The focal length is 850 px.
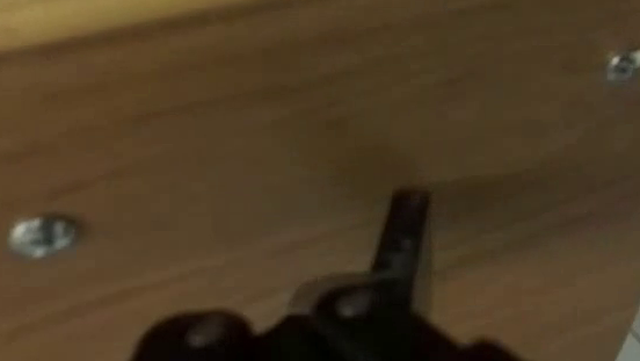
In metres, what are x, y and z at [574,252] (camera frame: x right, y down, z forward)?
(0.058, 0.017, 0.189)

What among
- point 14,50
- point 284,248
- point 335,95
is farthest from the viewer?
point 284,248

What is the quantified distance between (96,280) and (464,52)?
6.8 cm

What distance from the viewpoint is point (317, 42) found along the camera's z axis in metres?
0.12

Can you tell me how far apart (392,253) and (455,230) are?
38 mm

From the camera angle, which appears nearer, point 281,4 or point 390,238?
point 281,4

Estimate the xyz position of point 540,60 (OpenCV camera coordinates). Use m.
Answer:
(0.037, -0.020, 0.140)

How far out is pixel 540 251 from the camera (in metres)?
0.18

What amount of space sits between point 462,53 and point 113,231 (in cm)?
6.0

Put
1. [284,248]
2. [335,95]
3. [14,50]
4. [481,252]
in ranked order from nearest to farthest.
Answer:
[14,50] < [335,95] < [284,248] < [481,252]

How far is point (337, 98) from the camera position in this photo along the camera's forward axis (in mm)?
133

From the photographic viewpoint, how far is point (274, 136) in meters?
0.13

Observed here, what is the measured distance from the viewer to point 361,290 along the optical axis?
0.12 m

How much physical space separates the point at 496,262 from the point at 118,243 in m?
0.08

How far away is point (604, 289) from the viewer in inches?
8.14

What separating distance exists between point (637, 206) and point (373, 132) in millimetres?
77

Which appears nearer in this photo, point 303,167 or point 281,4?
point 281,4

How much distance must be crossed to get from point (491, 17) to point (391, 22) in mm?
17

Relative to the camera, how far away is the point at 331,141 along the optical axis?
139mm

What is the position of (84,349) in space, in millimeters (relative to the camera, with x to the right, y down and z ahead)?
(-39, 28, 157)

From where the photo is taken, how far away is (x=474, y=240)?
172 mm

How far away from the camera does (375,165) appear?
0.480 feet
